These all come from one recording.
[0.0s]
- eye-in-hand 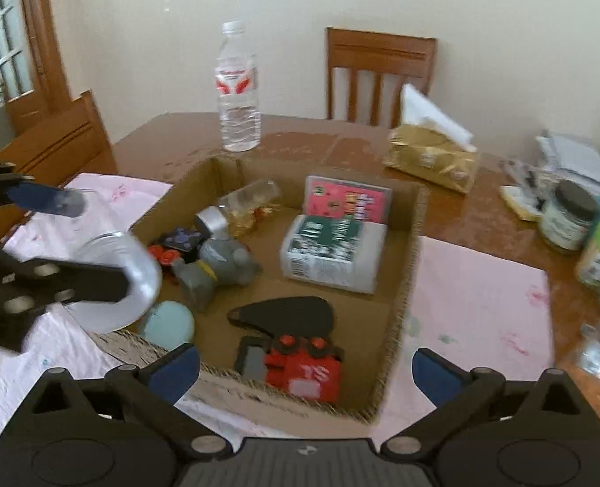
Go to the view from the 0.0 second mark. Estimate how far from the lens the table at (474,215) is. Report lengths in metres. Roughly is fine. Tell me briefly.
0.40 m.
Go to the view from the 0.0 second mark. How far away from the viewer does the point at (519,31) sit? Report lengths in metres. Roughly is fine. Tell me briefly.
The camera is 0.77 m from the point at (519,31).
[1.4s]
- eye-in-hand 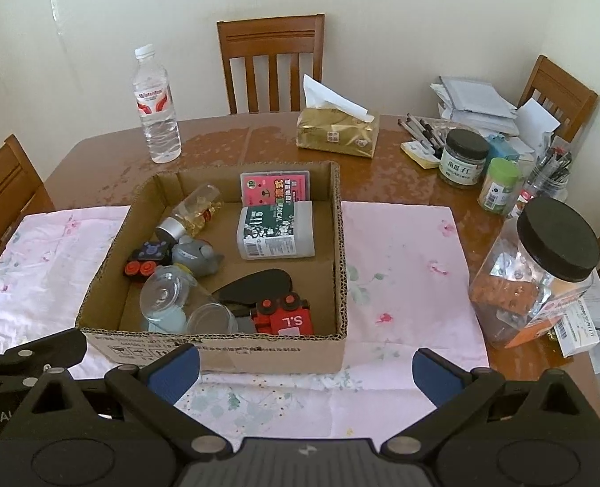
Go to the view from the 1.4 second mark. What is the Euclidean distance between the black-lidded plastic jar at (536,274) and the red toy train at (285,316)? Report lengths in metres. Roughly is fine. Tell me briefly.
approx 0.23 m
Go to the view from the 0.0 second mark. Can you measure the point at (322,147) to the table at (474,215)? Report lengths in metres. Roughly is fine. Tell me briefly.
Just about 0.27 m.
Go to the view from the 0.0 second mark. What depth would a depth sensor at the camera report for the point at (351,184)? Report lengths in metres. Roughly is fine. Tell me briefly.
0.33 m, roughly.
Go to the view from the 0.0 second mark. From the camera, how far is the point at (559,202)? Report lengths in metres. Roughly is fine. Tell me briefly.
About 0.32 m from the camera.
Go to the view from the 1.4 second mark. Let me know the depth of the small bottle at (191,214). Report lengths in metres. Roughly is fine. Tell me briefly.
The depth is 0.38 m.
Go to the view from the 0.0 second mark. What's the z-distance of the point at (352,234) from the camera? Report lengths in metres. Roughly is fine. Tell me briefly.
Its depth is about 0.28 m.
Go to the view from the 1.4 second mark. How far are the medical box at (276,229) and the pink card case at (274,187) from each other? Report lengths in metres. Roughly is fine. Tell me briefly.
Looks like 0.09 m.
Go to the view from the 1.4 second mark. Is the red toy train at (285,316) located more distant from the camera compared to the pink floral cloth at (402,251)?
No.
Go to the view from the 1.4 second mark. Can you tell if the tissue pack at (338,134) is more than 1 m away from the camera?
No.
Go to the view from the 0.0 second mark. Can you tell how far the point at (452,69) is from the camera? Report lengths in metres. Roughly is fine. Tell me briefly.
0.97 m, roughly.
